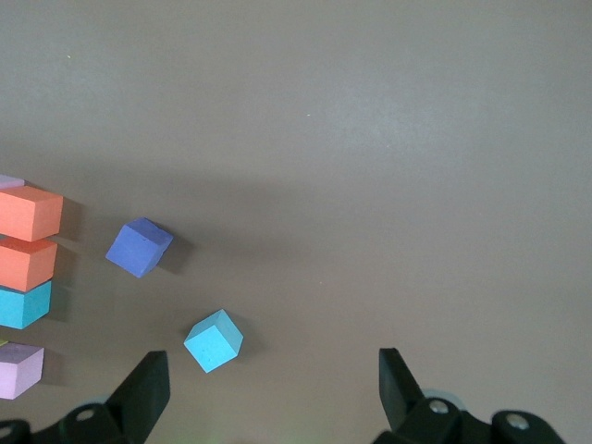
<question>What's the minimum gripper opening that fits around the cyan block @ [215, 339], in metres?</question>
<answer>0.076 metres</answer>
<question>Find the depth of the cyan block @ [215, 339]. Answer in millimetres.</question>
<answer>537 millimetres</answer>
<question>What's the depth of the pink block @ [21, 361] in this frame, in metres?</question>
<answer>0.566 metres</answer>
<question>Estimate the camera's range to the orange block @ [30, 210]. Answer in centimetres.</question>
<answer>49.8 centimetres</answer>
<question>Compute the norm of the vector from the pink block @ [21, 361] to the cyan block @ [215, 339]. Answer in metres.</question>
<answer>0.320 metres</answer>
